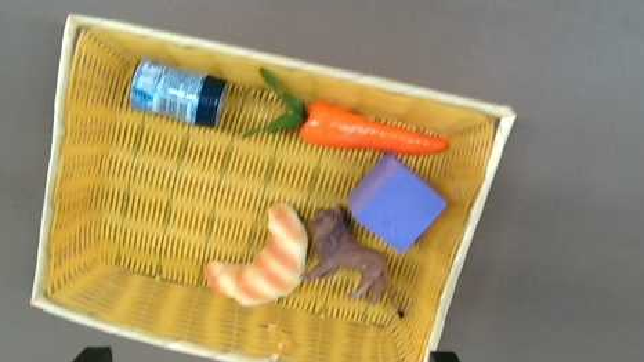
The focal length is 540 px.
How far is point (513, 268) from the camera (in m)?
0.55
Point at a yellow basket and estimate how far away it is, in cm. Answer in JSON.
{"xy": [58, 180], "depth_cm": 47.8}
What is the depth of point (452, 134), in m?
0.52
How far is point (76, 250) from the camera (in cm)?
53.3
